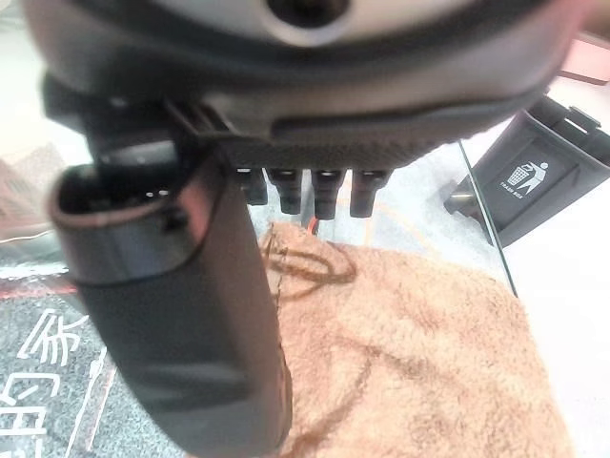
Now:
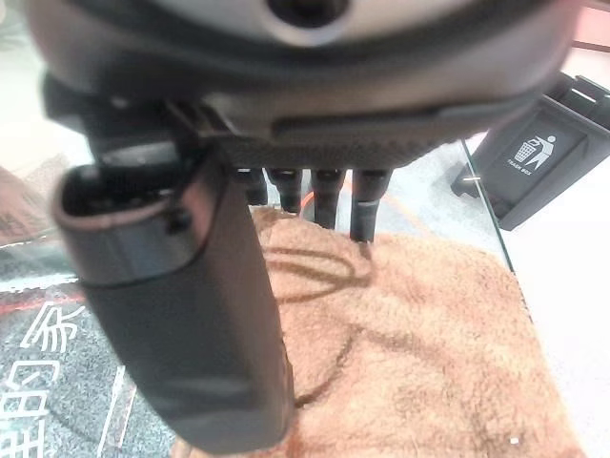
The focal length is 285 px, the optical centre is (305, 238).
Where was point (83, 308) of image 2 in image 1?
[87, 317]
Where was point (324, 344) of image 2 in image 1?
[342, 368]
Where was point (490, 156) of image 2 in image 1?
[484, 178]
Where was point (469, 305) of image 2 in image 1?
[481, 333]
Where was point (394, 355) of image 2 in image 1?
[410, 382]
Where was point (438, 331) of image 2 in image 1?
[453, 358]
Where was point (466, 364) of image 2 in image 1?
[479, 394]
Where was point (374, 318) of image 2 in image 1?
[389, 341]
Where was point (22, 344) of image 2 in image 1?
[19, 355]
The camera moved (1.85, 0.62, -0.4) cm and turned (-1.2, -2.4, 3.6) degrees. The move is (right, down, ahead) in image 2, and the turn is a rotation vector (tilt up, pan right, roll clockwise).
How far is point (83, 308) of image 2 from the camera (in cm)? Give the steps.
Same point in image 1: (87, 317)
Lens distortion: small
With the camera's turn undone = (87, 317) rotated by (1.2, 2.4, -3.6) degrees = (111, 321)
Disparity in x = 111 − 83 = 28 px
Pixels from centre = 111 − 305 = -194 px
Depth = (focal length × move right − pixels from centre × move ahead) / disparity = (285 × 1.85 − (-194) × (-0.4)) / 28 = (527.25 − 77.6) / 28 = 449.65 / 28 = 16.1 cm
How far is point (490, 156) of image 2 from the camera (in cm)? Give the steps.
Same point in image 1: (484, 178)
Lens distortion: small
With the camera's turn undone = (484, 178) rotated by (1.2, 2.4, -3.6) degrees = (498, 158)
Disparity in x = 498 − 490 = 8 px, too small to triangulate
Estimated depth ≈ 85.2 cm
